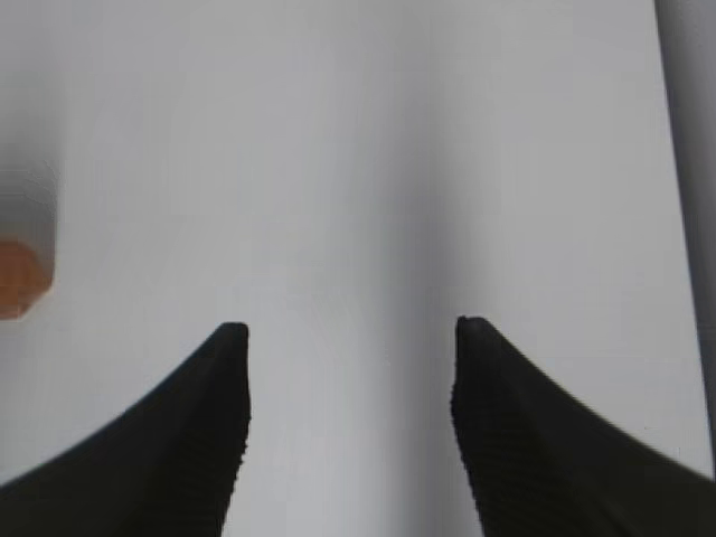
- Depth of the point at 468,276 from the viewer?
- 430 mm
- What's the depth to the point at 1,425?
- 406 mm
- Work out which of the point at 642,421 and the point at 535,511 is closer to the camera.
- the point at 535,511
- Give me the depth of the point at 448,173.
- 443 mm
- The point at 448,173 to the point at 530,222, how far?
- 76 mm
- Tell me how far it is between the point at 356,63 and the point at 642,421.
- 358 mm
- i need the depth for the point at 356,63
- 456 mm
